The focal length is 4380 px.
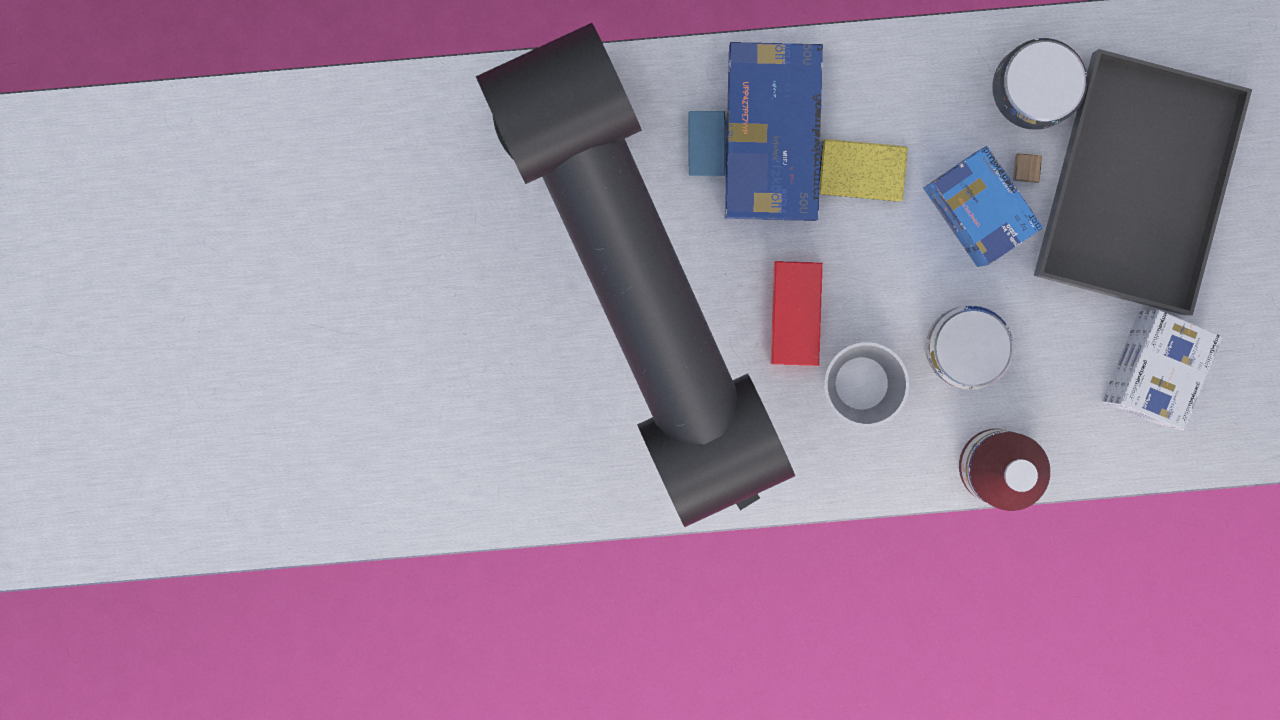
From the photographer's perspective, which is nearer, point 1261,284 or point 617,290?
point 617,290

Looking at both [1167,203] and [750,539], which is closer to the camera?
[1167,203]

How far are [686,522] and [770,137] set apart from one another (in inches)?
21.56

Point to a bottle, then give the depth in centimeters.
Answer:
(1004, 469), 416.6 centimeters

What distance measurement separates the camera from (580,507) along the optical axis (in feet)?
14.557

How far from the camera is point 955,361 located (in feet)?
14.207

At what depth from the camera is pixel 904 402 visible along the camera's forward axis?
4.330m

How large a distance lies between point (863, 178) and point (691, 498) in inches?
23.02

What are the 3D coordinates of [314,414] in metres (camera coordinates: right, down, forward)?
(-0.330, 0.055, 4.437)

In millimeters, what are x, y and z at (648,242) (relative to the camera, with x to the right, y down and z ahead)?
(7, -103, 3842)

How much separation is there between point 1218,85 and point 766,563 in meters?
0.943

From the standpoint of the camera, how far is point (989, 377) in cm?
433.0

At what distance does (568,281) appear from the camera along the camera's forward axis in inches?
174.63

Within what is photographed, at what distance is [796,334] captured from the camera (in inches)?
172.77

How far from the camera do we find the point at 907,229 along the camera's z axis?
4.435 metres

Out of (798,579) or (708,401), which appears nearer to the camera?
(708,401)

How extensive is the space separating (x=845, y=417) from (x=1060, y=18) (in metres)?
0.471

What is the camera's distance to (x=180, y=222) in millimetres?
4436
